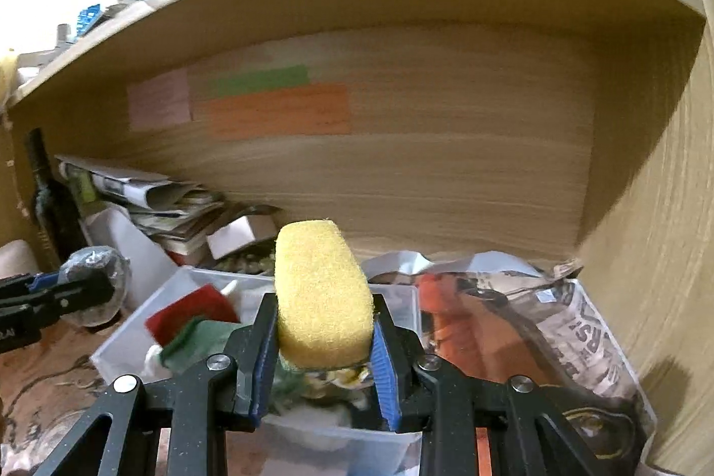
(1) gripper aperture needed for the yellow sponge?
(A) 0.020 metres
(B) 0.064 metres
(C) 0.035 metres
(D) 0.115 metres
Solution: (C) 0.035 metres
